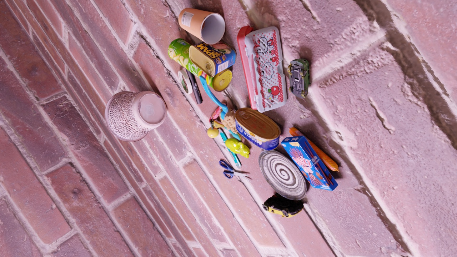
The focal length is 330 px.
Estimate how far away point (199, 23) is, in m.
0.824
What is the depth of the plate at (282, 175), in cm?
97.1
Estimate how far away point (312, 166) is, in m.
0.817
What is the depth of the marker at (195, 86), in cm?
109.9
